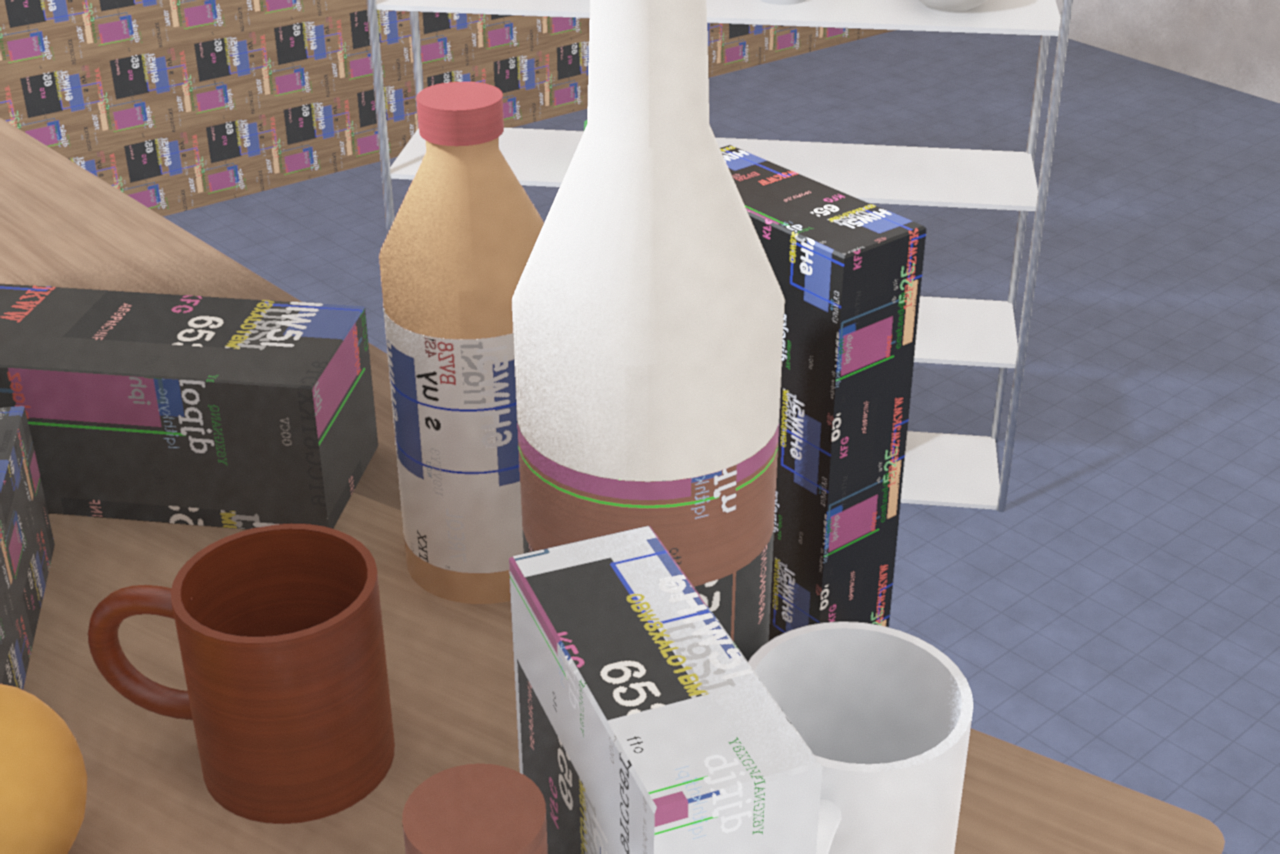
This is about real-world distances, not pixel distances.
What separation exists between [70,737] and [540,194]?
2.67 m

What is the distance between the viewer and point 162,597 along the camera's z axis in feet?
1.77

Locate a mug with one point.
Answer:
[270, 694]

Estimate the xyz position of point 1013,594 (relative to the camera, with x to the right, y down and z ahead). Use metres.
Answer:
(0.460, 0.206, 2.021)

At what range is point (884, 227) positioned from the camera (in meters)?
0.50

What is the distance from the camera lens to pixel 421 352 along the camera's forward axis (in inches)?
23.37

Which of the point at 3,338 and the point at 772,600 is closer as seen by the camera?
the point at 772,600

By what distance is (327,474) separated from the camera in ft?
2.22

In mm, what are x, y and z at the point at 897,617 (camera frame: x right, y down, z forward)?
(311, 230, 1981)

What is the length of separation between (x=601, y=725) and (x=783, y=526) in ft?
0.72

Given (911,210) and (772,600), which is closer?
(772,600)

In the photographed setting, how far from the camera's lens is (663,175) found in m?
0.42

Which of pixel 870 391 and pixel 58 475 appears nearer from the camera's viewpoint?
pixel 870 391

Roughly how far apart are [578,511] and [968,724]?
0.403 feet

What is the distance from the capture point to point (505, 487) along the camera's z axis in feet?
2.04

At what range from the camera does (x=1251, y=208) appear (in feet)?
10.05

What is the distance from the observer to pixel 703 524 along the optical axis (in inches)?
17.90

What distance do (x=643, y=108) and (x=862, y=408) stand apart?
0.470ft
